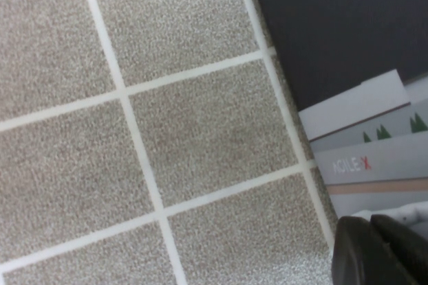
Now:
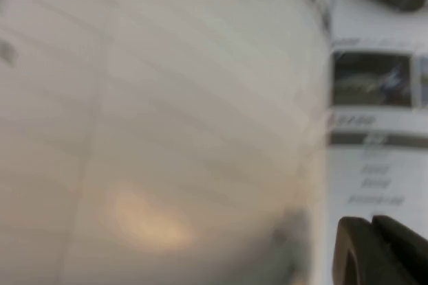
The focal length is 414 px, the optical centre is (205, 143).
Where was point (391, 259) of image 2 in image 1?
on the gripper
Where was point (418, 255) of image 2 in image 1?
on the gripper
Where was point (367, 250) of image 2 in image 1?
on the gripper
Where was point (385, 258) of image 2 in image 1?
on the gripper
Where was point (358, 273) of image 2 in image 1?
on the gripper
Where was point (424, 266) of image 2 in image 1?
on the gripper
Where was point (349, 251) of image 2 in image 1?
on the gripper
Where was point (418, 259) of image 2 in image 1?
on the gripper
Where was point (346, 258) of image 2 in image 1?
on the gripper
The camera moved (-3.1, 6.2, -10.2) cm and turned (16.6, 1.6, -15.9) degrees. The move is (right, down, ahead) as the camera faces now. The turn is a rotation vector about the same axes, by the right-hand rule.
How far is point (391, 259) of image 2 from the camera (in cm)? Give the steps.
Same point in image 1: it moves with the camera, so can't triangulate
Depth by eye: about 8.6 cm
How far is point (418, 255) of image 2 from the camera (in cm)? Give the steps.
Same point in image 1: it moves with the camera, so can't triangulate
Depth by eye: about 8.8 cm
